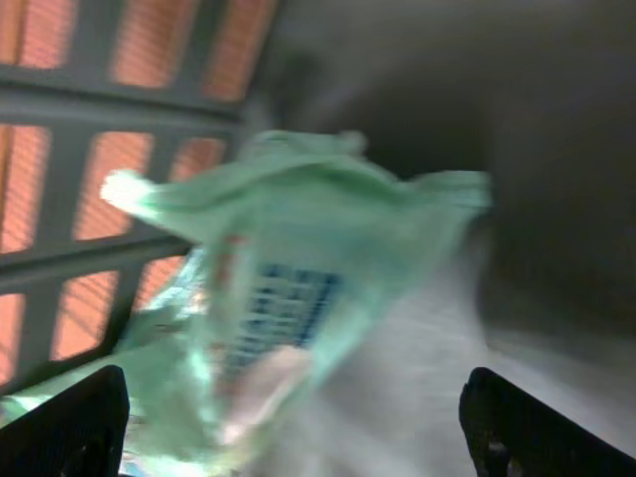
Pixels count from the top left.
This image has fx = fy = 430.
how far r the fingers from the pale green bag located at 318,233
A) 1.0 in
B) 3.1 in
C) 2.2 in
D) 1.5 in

D

